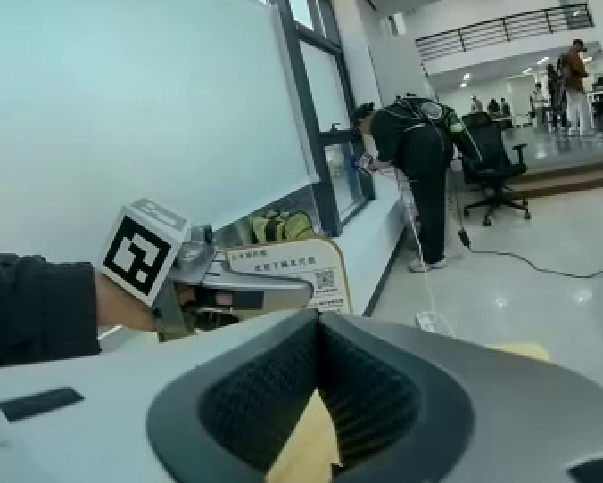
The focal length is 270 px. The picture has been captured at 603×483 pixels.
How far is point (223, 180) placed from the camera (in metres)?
1.130

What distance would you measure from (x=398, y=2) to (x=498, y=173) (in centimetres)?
253.5

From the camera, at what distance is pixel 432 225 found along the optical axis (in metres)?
1.685

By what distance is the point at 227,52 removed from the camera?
1099mm

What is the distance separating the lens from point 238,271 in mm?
265

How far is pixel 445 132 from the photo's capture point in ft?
4.914

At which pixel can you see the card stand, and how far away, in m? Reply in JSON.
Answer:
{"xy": [277, 270], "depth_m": 0.272}

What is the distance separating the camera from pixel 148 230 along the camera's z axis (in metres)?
0.218

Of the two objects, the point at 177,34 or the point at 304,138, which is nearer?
the point at 177,34

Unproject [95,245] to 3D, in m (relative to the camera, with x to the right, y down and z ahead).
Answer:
(-0.607, 0.034, 0.707)

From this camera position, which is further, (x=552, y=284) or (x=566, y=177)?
(x=566, y=177)

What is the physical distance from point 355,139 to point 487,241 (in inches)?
56.27

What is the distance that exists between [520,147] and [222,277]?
274.1 cm

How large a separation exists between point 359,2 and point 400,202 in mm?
2088

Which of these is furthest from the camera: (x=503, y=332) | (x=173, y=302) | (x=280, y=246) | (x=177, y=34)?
(x=503, y=332)

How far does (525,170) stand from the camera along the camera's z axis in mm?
1845

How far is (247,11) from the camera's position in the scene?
118.8cm

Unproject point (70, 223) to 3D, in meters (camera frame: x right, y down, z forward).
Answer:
(-0.651, -0.021, 0.643)
